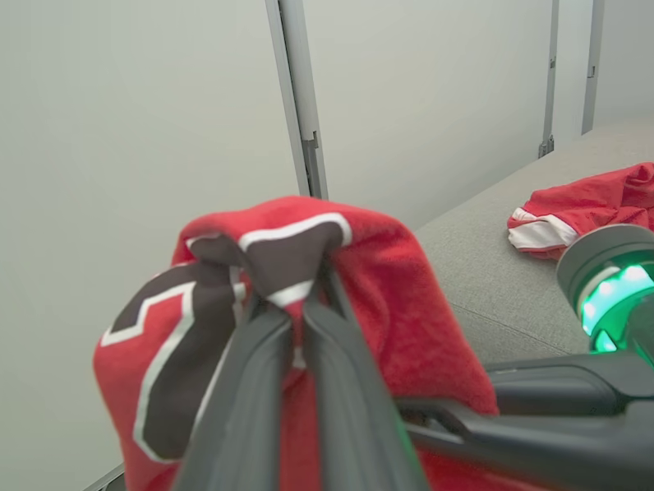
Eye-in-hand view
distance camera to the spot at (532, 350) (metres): 0.44
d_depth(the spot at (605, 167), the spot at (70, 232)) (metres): 0.21
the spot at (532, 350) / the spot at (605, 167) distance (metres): 0.50
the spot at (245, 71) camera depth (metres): 0.66
